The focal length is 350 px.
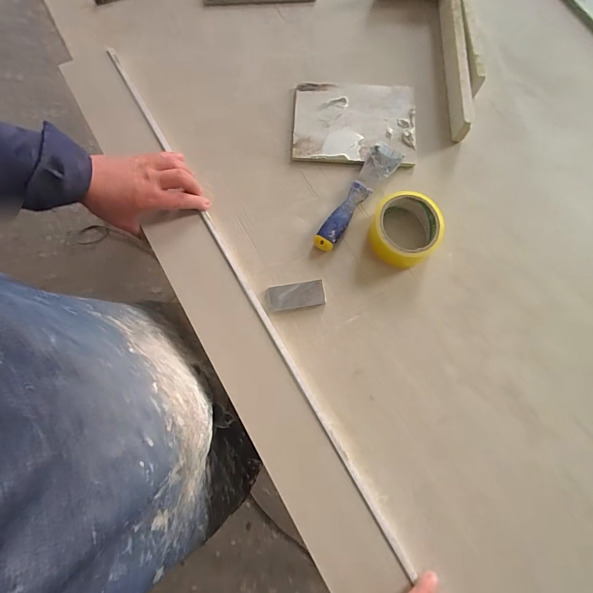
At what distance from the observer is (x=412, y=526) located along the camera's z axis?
1.402ft

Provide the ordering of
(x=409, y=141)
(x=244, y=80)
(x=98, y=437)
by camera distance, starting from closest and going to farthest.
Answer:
1. (x=98, y=437)
2. (x=409, y=141)
3. (x=244, y=80)

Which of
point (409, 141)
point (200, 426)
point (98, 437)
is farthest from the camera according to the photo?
point (409, 141)

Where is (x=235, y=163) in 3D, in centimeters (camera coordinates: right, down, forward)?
(-9.4, -20.5, 54.5)

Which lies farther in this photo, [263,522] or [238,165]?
[263,522]

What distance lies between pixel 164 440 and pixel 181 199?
31.5 centimetres

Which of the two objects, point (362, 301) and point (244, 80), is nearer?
point (362, 301)

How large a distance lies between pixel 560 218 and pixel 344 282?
0.33 metres

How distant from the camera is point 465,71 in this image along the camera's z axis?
0.53 meters

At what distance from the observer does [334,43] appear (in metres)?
0.60

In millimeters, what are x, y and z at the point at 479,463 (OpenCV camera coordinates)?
(232, 212, 447)

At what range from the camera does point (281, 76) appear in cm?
58.0

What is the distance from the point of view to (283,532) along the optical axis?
3.980ft

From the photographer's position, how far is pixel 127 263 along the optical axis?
1.50m

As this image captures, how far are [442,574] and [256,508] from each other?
965mm

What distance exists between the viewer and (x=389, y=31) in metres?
0.60

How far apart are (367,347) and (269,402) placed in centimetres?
15.0

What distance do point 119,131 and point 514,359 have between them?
2.243 feet

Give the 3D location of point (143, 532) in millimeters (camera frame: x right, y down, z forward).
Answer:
(-126, 195, 292)

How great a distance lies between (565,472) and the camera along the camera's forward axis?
44.1cm

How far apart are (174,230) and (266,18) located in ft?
1.36

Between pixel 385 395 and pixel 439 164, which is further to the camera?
pixel 439 164

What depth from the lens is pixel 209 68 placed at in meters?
0.59
